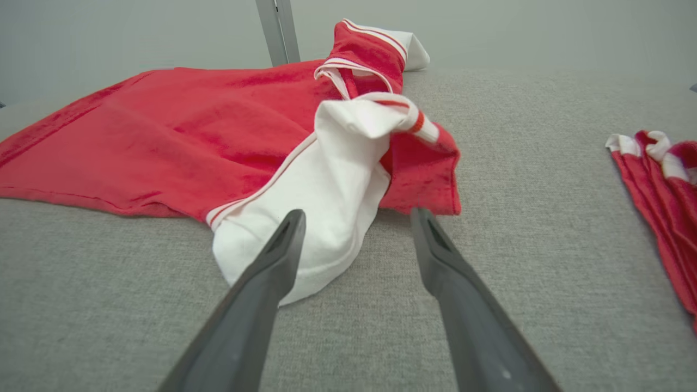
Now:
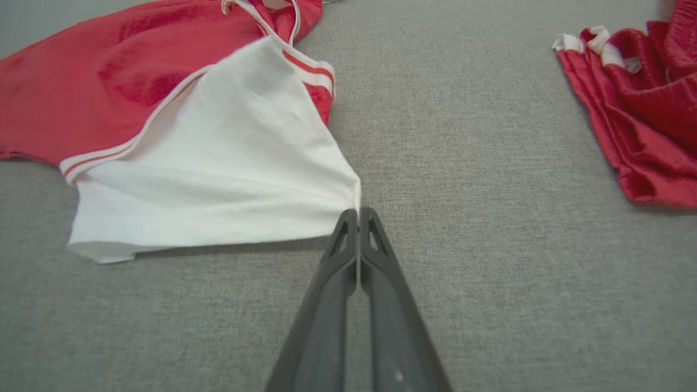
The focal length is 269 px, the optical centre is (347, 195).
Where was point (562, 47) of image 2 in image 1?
[617, 148]
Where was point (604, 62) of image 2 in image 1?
[666, 173]
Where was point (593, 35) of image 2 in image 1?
[652, 140]
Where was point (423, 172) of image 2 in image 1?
hidden
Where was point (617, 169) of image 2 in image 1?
[692, 314]
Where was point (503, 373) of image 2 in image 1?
out of view
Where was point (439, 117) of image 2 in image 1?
[494, 231]
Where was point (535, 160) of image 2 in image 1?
[602, 296]
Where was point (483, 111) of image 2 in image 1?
[542, 227]
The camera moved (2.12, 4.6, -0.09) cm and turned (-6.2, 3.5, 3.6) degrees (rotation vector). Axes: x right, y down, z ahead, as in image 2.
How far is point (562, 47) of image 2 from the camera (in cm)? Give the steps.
Same point in image 1: (617, 148)
Lens distortion: too large to triangulate
Depth by eye ≈ 20.2 cm
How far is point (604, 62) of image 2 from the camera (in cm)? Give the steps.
Same point in image 1: (666, 173)
Lens distortion: too large to triangulate
Depth by eye ≈ 17.4 cm
